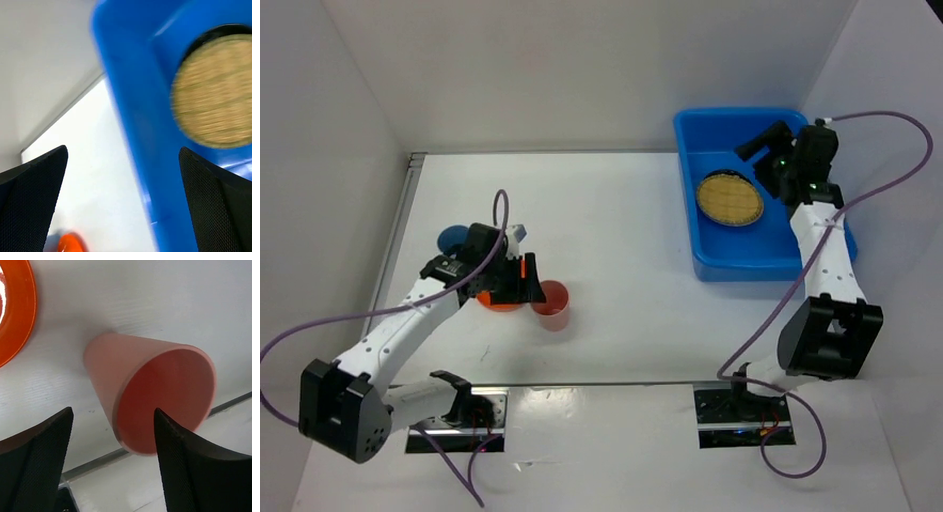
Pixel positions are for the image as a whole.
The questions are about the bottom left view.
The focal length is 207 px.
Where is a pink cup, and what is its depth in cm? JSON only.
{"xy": [151, 392], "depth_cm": 21.0}
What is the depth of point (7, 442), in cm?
8.4
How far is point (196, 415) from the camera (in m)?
0.17
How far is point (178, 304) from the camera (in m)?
0.26
